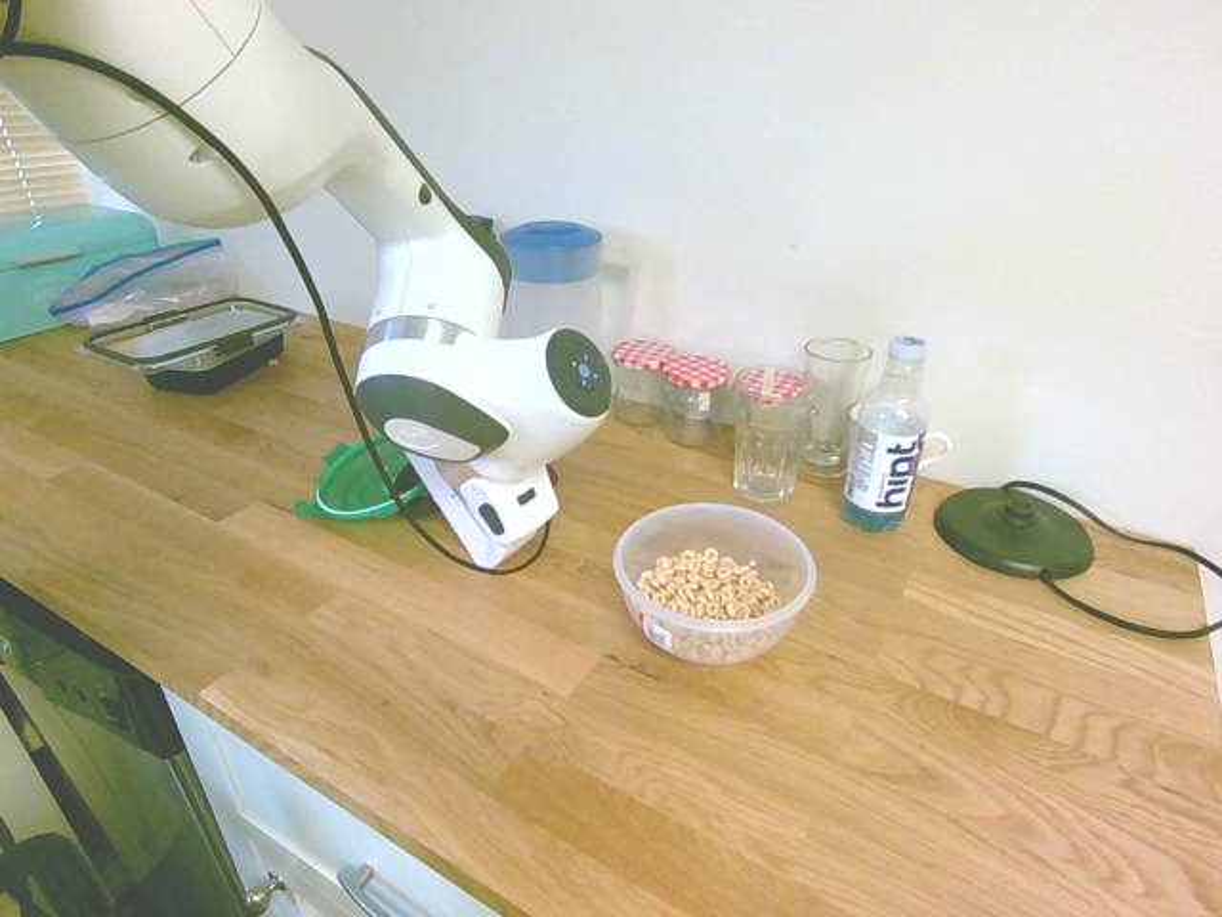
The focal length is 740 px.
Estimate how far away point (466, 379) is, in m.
0.500
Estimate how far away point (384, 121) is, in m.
0.451
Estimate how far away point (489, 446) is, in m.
0.530
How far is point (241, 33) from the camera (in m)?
0.302
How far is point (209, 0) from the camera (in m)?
0.287
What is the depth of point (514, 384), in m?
0.507
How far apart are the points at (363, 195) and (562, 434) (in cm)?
20.6
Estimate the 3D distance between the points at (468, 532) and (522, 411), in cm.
20.9
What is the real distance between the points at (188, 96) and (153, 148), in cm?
2.6
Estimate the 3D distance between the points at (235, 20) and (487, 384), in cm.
25.1
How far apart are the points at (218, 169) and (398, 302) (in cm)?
19.9
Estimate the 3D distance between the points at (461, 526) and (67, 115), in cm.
45.4
